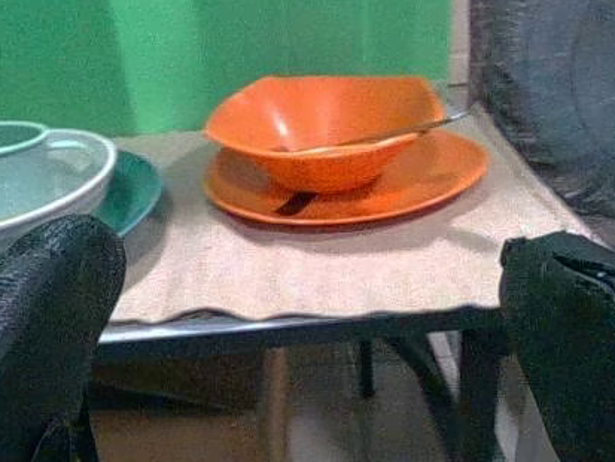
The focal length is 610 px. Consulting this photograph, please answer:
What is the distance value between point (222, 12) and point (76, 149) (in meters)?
0.236

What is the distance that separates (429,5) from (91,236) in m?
0.543

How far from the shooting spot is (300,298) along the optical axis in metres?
0.343

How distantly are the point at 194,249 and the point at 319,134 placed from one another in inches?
6.68

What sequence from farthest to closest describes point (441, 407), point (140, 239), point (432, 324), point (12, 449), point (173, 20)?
point (441, 407), point (173, 20), point (140, 239), point (432, 324), point (12, 449)

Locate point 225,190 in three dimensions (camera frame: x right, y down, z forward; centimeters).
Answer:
(-6.1, -3.0, 44.3)

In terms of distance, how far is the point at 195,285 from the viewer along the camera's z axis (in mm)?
361

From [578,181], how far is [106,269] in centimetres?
90.4

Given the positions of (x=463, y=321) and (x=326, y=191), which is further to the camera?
(x=326, y=191)

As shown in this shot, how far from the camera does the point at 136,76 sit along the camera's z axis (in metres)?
0.574

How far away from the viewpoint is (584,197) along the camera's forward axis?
91.3 centimetres

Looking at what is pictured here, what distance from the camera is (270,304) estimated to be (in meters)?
0.341

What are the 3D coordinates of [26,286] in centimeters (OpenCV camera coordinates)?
(-3.3, 0.7, 7.0)

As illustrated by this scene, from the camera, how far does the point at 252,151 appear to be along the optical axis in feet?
1.305

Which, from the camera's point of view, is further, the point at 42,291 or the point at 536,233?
the point at 536,233

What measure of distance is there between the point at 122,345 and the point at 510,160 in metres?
0.328

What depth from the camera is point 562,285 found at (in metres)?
0.086

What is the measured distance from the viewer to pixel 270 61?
1.893ft

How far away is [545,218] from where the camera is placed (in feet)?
1.343

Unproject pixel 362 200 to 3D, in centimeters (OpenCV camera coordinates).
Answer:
(3.8, -2.2, 43.3)

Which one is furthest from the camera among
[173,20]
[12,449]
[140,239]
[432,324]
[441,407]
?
[441,407]

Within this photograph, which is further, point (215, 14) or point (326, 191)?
point (215, 14)

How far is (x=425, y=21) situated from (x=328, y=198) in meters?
0.240
